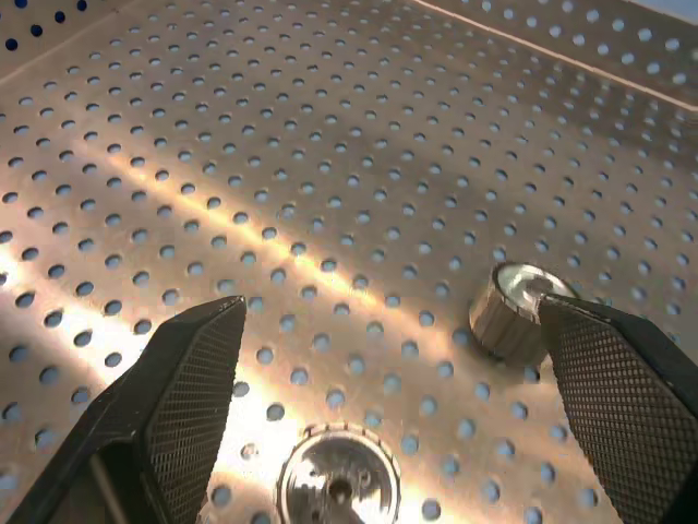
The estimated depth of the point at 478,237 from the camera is 240 millimetres.
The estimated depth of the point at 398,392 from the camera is 192 millimetres.
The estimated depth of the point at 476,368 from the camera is 200 millimetres.
